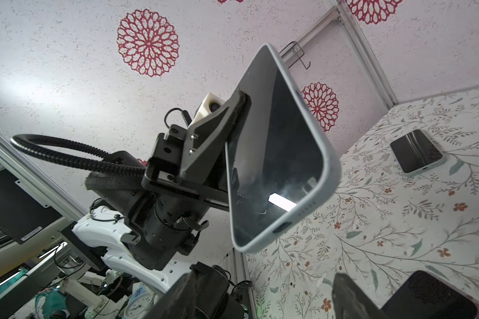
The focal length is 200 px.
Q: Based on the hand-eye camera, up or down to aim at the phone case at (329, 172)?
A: Up
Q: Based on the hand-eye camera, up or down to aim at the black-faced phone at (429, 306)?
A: Down
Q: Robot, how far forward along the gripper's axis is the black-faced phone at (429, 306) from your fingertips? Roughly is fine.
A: Approximately 8 cm
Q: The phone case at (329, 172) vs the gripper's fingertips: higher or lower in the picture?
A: Higher
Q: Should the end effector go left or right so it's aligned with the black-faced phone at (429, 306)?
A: Right
